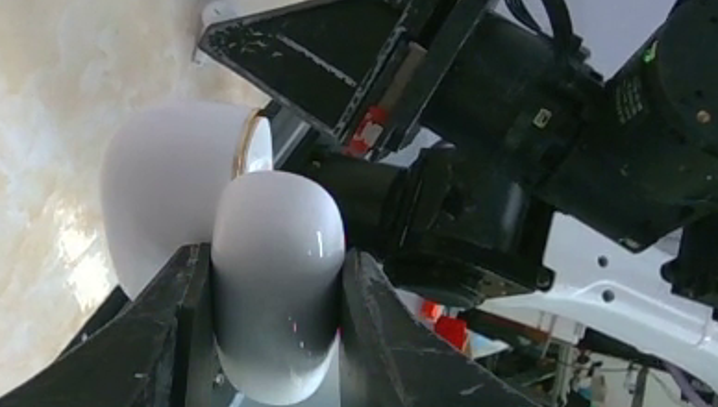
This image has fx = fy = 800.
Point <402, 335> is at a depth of 10.2 centimetres.
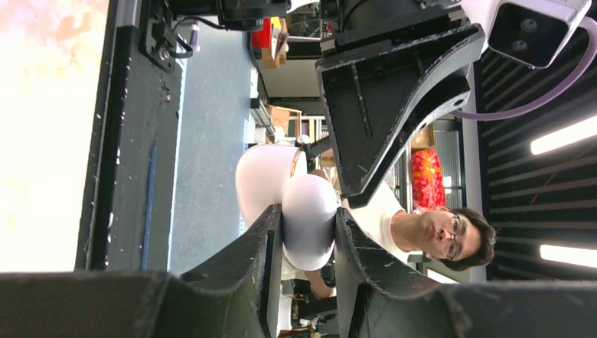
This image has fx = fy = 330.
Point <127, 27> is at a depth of 36.0 centimetres.
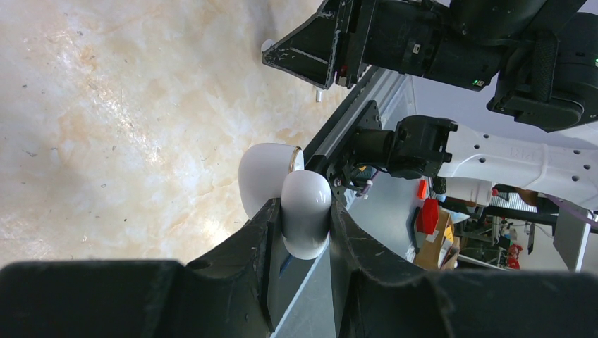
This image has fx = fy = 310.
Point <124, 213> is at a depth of 23.6 centimetres.
